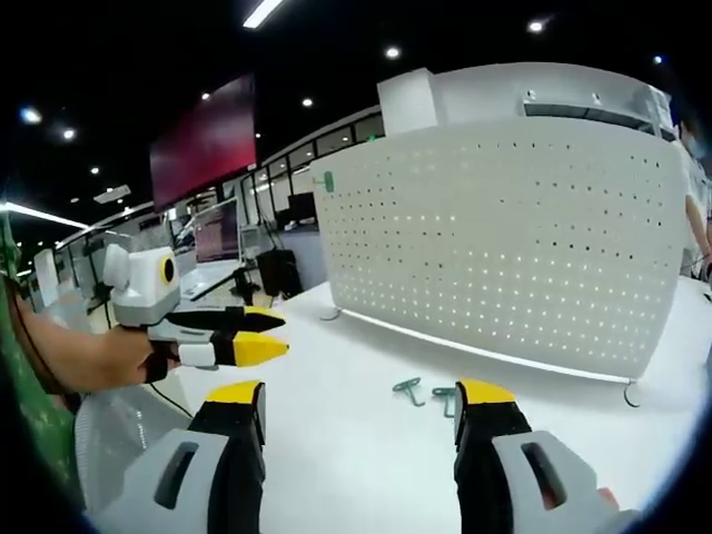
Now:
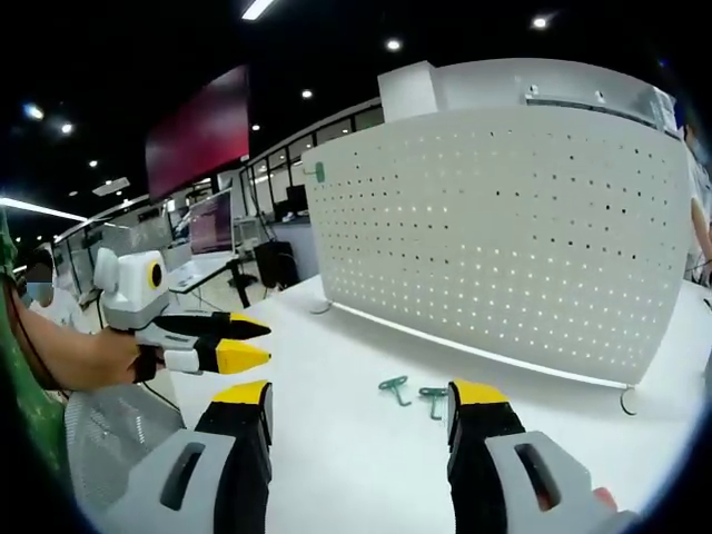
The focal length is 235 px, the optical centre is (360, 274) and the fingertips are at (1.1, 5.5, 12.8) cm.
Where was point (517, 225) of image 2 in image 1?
[520, 231]
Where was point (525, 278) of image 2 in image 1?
[529, 281]
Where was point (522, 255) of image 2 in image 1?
[526, 259]
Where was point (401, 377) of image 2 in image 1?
[414, 379]
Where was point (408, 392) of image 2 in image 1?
[422, 393]
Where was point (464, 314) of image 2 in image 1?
[472, 317]
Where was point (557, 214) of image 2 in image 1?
[558, 219]
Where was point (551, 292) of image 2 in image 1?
[554, 292]
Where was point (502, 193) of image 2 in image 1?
[505, 201]
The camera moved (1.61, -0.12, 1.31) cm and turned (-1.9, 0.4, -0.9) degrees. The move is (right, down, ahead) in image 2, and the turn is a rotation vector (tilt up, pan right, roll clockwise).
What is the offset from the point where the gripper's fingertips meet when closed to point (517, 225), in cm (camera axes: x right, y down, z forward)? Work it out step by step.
Match in image 1: (520, 231)
Lens distortion: too large to triangulate
Depth ≈ 24.2 cm
Right of the camera ≈ 19.7 cm
Down from the camera ≈ -6.2 cm
From the fingertips = (right, down, depth) - fingertips = (19.7, -6.2, 24.2) - (1.1, 5.5, 12.8) = (18.6, -11.7, 11.4) cm
Is that point where the fingertips would close? no
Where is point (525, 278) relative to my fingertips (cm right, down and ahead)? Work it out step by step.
Match in image 1: (529, 281)
Lens distortion: too large to triangulate
Depth ≈ 25.5 cm
Right of the camera ≈ 21.8 cm
Down from the camera ≈ 0.5 cm
From the fingertips = (right, down, depth) - fingertips = (21.8, 0.5, 25.5) - (1.1, 5.5, 12.8) = (20.7, -5.0, 12.7) cm
Is that point where the fingertips would close? no
